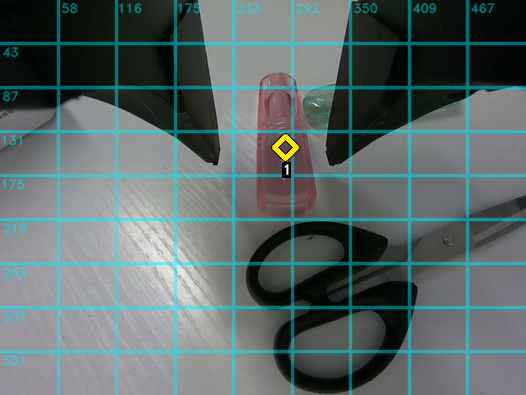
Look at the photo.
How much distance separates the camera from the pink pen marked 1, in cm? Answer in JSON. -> {"answer_cm": 15.7}
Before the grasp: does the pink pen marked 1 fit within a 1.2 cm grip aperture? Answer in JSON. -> {"answer": false}
